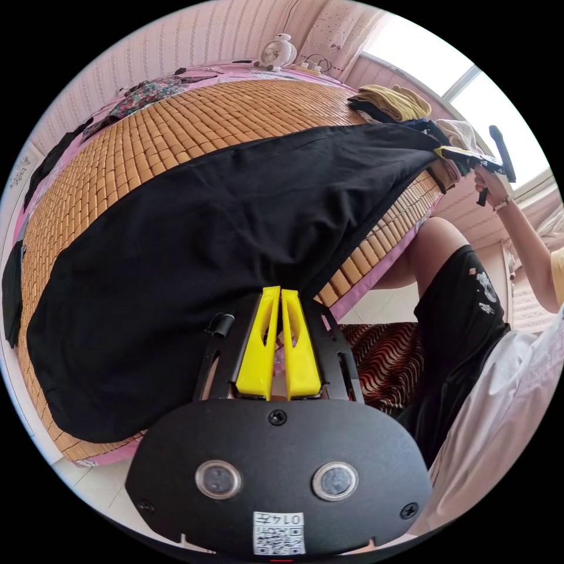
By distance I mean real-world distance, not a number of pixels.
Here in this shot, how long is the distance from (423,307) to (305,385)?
0.360 meters

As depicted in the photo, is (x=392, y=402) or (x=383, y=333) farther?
(x=383, y=333)

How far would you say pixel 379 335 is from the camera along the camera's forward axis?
0.399 meters

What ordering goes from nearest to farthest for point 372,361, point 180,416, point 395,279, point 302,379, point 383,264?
1. point 180,416
2. point 302,379
3. point 383,264
4. point 372,361
5. point 395,279

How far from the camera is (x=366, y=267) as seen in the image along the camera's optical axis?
22.0cm

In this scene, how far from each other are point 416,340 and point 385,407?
0.159m

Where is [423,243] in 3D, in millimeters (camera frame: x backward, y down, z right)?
(-306, -106, 338)

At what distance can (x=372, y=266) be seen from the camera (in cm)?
22.3

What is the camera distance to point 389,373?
27.4cm

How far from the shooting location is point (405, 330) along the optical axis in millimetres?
340

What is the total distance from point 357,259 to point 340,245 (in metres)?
0.036

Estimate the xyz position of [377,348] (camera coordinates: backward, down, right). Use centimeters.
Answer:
(-35.9, 15.3, 23.3)

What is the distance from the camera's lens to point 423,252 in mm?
305

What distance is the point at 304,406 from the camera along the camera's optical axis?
4.8 cm

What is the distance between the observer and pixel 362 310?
0.856 m

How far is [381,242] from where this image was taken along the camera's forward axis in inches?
9.39

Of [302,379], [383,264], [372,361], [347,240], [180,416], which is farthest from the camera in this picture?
[372,361]

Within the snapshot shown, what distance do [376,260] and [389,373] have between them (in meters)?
0.237

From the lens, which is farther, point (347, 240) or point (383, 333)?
point (383, 333)

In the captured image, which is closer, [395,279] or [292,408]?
[292,408]

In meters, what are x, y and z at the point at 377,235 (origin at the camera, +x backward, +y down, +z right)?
(-0.239, -0.085, 0.153)

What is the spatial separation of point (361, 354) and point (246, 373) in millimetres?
419

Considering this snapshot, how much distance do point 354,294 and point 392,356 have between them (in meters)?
0.210
